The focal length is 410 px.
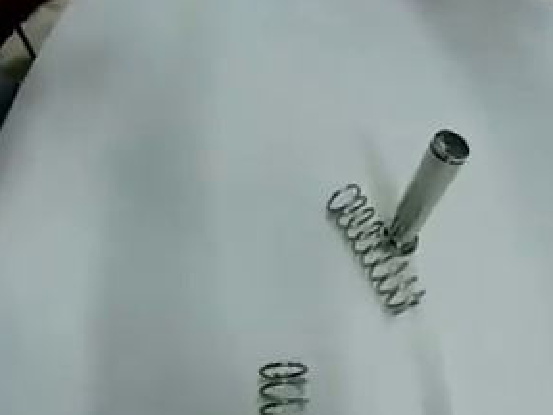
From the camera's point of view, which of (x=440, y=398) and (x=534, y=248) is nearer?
(x=440, y=398)

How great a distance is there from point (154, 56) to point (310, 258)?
0.535 feet

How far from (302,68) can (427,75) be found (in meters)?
0.077

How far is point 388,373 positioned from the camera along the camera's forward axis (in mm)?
130

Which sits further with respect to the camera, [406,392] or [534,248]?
[534,248]

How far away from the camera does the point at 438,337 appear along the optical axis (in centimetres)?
13.9

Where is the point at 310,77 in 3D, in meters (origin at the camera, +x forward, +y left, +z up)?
(0.221, -0.018, 0.074)

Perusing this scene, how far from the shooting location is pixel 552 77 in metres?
0.264

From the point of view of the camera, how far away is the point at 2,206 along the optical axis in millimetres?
168

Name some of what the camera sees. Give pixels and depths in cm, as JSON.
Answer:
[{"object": "pin", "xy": [429, 185], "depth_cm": 12.4}]

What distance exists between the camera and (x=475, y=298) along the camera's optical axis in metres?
0.149

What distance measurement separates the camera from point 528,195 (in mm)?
185

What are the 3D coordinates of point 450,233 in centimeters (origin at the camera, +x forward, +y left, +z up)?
(16.6, -7.5, -0.8)

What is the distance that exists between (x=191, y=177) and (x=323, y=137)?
0.065 metres

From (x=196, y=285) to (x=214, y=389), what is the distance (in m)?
0.039

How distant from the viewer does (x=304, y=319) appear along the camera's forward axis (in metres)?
0.141

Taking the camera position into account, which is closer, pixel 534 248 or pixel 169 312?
pixel 169 312

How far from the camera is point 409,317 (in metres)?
0.143
